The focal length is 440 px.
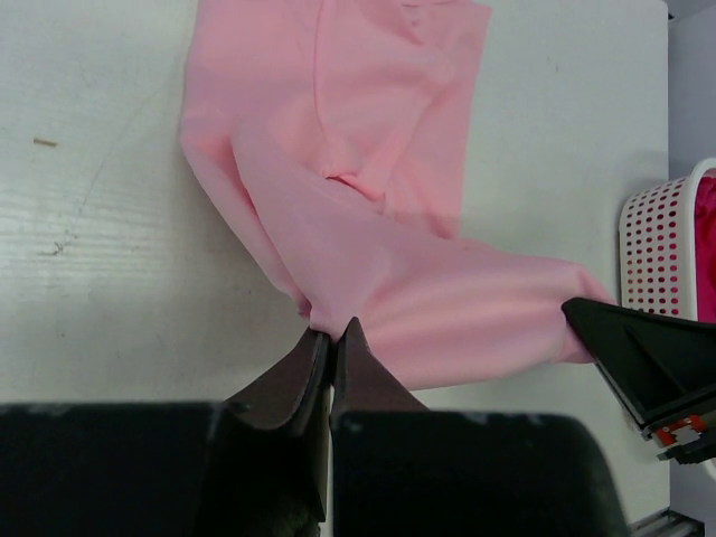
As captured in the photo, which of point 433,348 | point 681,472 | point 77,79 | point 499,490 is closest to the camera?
point 499,490

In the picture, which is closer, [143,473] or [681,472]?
[143,473]

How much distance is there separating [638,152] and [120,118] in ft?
1.939

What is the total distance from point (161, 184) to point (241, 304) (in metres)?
0.088

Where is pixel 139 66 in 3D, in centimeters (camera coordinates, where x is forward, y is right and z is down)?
(25.6, -12.7, -12.2)

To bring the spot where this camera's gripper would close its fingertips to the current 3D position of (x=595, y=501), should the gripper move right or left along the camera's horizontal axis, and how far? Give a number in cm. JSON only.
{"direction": "right", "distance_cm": 2.1}

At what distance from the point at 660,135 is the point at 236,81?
1.927 ft

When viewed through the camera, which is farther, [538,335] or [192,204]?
[192,204]

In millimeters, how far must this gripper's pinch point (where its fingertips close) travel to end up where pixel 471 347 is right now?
82

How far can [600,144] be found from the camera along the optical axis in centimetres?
51.3

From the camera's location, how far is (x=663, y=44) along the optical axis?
1.990ft

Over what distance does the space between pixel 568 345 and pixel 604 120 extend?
1.253ft

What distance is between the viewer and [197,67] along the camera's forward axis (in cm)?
27.3

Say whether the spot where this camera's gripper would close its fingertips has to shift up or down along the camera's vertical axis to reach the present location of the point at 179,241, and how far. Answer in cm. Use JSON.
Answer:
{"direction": "up", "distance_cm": 3.7}

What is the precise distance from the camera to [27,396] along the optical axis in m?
0.225

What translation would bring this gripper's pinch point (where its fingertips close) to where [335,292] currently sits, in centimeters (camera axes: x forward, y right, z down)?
(0.7, -0.2, -1.0)

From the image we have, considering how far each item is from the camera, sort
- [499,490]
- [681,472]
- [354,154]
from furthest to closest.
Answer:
[681,472], [354,154], [499,490]

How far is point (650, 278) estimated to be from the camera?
1.586 feet

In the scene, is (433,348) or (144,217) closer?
(433,348)

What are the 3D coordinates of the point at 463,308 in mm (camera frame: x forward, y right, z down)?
(200, 49, 16)

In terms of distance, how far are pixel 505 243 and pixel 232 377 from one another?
27.9 cm

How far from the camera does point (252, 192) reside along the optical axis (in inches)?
9.55

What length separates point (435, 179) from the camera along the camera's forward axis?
371mm

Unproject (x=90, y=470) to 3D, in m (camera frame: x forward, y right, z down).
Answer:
(0.030, -0.018, 0.014)

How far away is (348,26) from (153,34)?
14.0 cm

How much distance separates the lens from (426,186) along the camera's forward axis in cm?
36.5

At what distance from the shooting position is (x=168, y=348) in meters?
0.262
